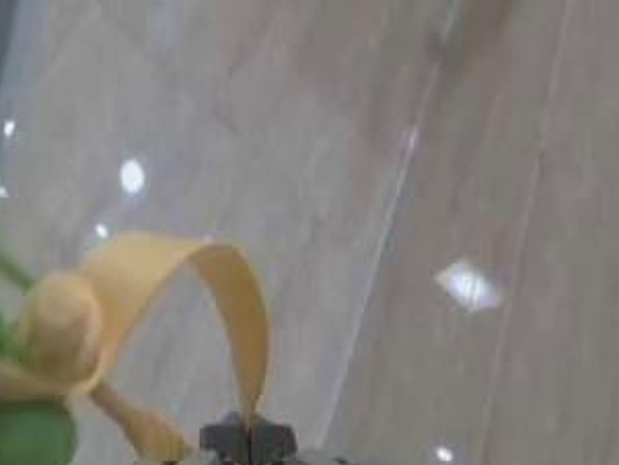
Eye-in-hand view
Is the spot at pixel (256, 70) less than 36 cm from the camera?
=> No
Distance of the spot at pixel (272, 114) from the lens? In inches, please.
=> It's 34.2 in away.
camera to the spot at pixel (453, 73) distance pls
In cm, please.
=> I'd say 95.7 cm.
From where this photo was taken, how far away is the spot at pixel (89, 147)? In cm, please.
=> Depth: 70.7 cm.
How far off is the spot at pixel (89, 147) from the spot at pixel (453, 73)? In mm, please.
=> Somewhere around 510 mm.
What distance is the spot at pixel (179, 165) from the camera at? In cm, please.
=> Around 76.9 cm.
